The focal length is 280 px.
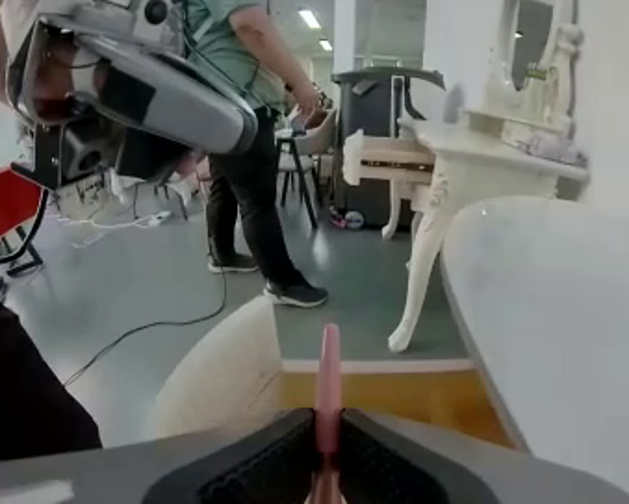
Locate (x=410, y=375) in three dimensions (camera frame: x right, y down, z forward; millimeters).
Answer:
(92, 117, 242)

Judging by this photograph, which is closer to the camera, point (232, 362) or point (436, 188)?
point (232, 362)

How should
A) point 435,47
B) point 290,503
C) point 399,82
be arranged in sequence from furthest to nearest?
point 435,47, point 399,82, point 290,503

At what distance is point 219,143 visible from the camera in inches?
5.33

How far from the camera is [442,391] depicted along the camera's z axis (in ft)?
0.808

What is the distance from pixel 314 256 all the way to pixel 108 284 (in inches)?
49.70

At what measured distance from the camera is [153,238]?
1968mm

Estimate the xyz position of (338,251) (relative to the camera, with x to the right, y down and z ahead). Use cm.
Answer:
(14.7, -0.7, 171.2)

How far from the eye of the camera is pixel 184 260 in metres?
1.685

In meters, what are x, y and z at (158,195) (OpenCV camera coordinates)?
(-1.611, -0.605, 2.719)

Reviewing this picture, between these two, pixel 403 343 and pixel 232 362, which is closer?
pixel 232 362

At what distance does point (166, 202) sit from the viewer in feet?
8.281

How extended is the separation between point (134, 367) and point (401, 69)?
81.00 inches

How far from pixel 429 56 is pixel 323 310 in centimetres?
269.8

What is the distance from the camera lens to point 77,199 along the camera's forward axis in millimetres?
3053

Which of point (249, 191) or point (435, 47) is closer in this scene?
point (249, 191)

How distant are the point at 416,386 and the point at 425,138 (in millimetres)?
733

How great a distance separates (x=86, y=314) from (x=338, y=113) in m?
1.910

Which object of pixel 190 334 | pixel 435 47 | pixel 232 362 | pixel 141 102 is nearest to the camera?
pixel 141 102

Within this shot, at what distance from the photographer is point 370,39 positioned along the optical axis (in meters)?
3.930

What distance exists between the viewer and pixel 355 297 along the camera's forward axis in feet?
4.335

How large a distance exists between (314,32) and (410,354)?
5412mm

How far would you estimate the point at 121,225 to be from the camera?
87.00 inches
